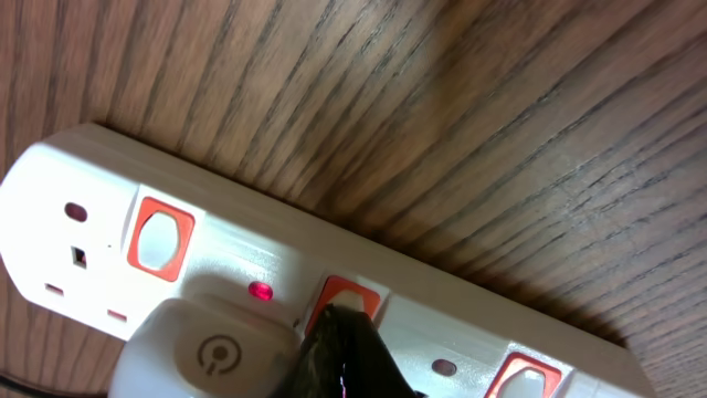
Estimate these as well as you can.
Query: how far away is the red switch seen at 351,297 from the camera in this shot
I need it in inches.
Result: 3.8 inches
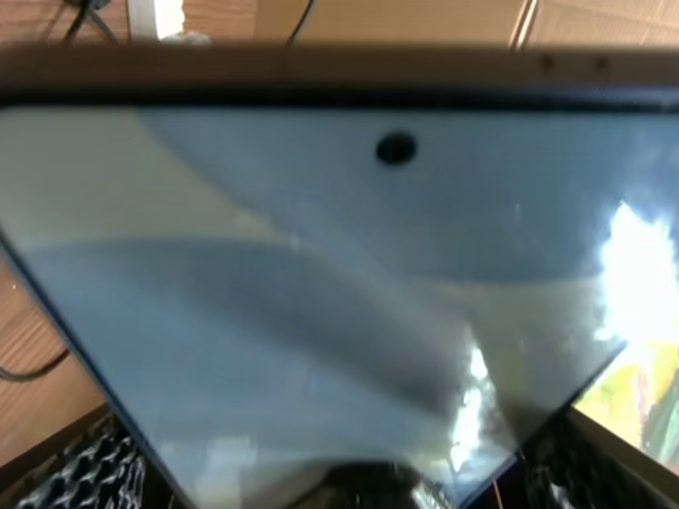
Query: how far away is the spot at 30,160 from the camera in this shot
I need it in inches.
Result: 1.7 inches
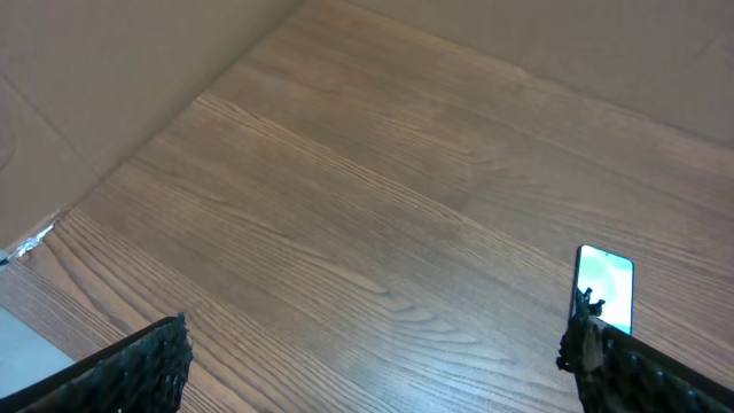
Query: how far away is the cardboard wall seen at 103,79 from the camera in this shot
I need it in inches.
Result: 19.9 inches
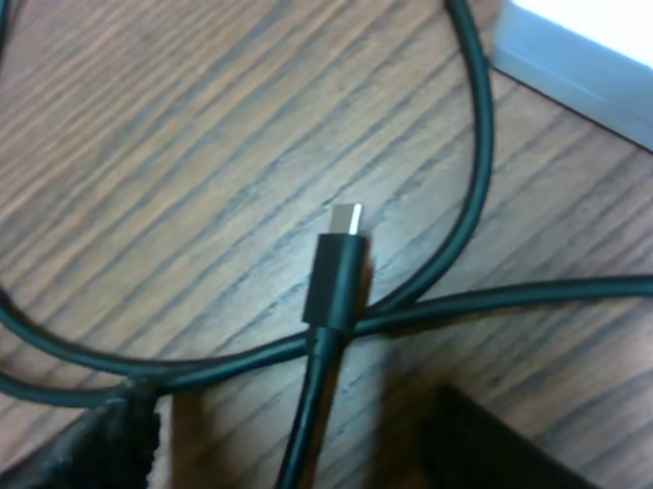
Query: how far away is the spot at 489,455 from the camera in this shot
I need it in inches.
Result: 2.7 inches
